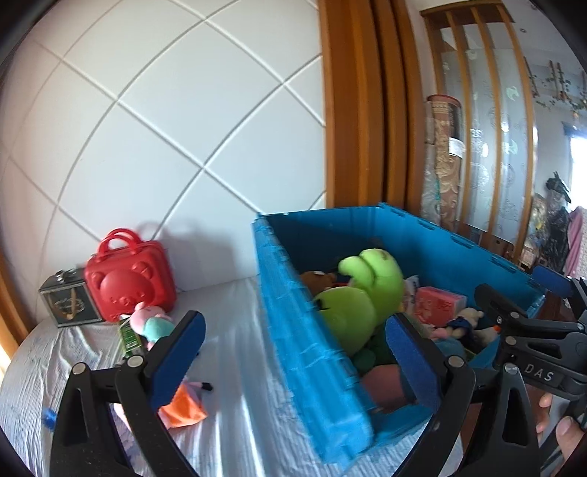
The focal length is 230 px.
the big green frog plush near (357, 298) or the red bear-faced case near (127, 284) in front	The big green frog plush.
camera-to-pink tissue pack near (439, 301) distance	39.4 centimetres.
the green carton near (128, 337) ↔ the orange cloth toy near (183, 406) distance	29.4 centimetres.
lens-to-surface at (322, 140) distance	83.1 centimetres.
